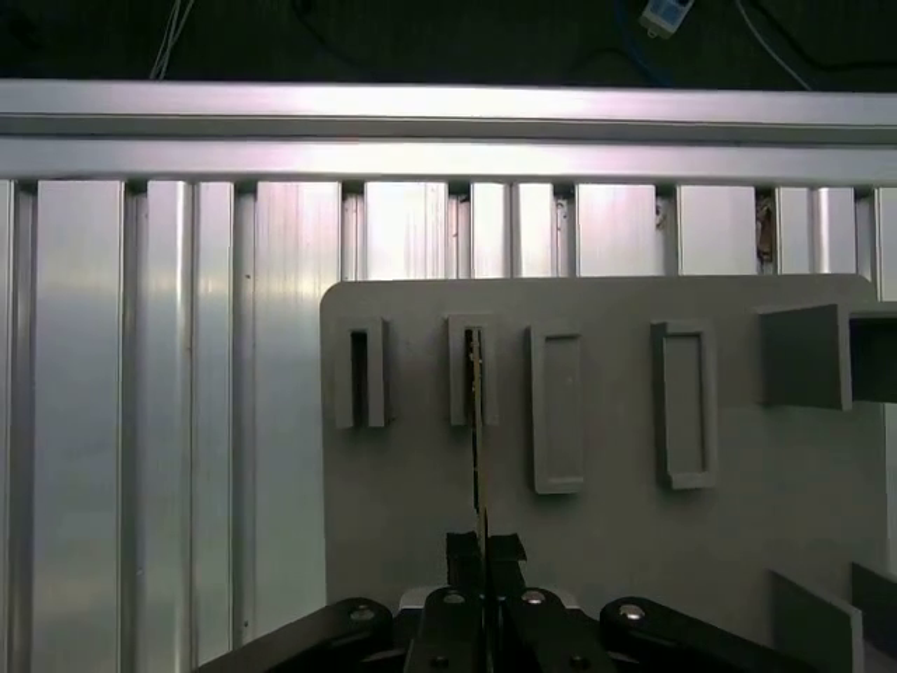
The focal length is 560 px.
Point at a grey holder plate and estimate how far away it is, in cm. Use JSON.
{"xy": [646, 477], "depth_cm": 20.1}
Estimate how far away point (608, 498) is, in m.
0.20
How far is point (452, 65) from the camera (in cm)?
105.8
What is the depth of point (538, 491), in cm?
18.8
